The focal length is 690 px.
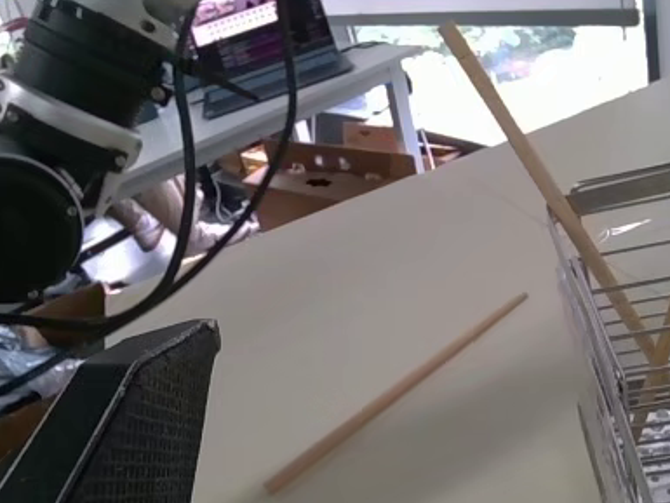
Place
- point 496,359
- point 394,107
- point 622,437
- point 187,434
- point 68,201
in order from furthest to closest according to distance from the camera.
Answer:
point 394,107, point 496,359, point 68,201, point 622,437, point 187,434

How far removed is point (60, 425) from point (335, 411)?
39.8cm

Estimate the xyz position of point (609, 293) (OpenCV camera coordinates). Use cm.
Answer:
(12.1, 1.9, 29.8)

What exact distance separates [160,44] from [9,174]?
0.284ft

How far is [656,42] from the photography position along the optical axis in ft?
3.754

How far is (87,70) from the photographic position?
12.02 inches

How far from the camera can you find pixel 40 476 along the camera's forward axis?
6.0 centimetres

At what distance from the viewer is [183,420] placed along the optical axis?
0.279 ft

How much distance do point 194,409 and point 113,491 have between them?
2.5cm

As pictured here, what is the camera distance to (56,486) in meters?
0.059

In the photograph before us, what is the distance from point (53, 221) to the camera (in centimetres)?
29.7

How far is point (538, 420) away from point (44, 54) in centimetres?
31.7

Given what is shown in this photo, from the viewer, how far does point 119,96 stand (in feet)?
1.033

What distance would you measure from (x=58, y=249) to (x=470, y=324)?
0.970 ft

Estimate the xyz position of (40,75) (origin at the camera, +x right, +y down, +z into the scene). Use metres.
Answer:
(-0.127, -0.075, 0.305)

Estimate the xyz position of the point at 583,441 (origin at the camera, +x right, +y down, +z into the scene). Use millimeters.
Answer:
(137, 105, 367)

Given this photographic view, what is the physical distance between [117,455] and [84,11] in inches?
10.74

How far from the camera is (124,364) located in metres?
0.076

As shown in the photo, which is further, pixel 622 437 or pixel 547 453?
pixel 547 453

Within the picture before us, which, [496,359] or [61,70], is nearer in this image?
[61,70]

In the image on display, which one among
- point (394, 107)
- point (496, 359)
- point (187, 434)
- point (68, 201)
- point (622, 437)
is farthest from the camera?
point (394, 107)

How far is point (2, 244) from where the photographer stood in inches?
11.60
